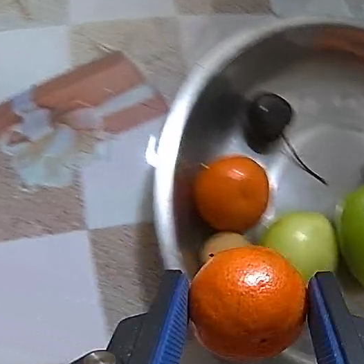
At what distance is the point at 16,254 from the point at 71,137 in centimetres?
6.5

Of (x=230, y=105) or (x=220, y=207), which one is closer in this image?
(x=220, y=207)

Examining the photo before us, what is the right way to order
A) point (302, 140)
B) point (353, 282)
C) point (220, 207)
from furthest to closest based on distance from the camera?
point (302, 140), point (353, 282), point (220, 207)

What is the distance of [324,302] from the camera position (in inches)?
3.78

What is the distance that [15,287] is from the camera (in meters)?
0.187

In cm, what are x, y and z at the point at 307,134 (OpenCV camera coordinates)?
(7.1, -2.7, 23.5)

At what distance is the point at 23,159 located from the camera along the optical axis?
0.206 metres

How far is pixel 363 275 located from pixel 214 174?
0.090 meters

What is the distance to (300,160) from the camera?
0.227 m

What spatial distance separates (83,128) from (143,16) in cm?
8.0

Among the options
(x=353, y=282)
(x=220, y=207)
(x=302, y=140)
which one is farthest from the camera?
(x=302, y=140)

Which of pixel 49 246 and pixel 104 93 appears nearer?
pixel 49 246

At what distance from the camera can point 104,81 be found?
0.739ft

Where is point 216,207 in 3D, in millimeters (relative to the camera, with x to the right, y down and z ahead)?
(15, 11, 188)

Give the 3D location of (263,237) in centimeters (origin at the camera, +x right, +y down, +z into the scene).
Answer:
(3.6, 2.5, 18.8)

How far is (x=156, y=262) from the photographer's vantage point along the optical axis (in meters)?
0.202

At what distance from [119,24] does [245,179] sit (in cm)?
12.3

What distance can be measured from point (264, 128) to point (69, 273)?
0.121 m

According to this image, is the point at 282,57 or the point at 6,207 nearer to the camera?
the point at 6,207

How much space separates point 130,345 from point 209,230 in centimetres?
11.8

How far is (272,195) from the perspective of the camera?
220mm

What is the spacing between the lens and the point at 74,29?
0.232 meters

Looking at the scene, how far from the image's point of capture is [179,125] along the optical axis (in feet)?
0.625
